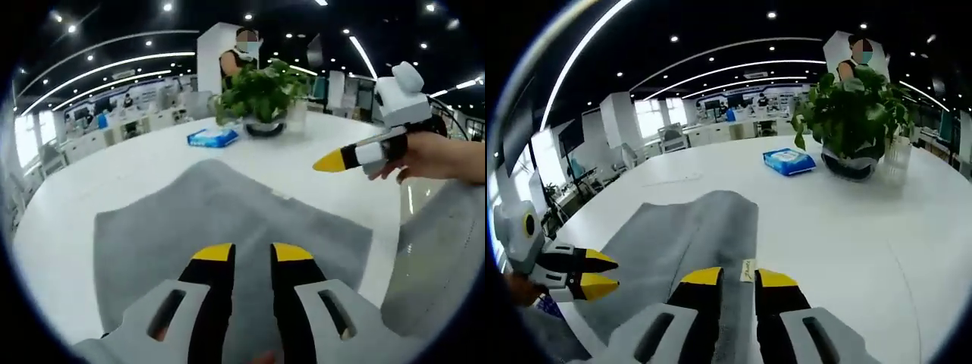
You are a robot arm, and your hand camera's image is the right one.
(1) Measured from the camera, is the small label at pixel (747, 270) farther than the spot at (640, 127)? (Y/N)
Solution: N.
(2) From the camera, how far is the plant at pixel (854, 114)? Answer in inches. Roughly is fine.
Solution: 10 inches.
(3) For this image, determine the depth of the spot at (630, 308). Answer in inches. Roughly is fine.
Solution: 6 inches.
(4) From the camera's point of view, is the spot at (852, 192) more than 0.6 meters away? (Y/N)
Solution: N.
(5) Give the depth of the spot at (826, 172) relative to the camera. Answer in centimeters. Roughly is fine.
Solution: 42 centimeters.
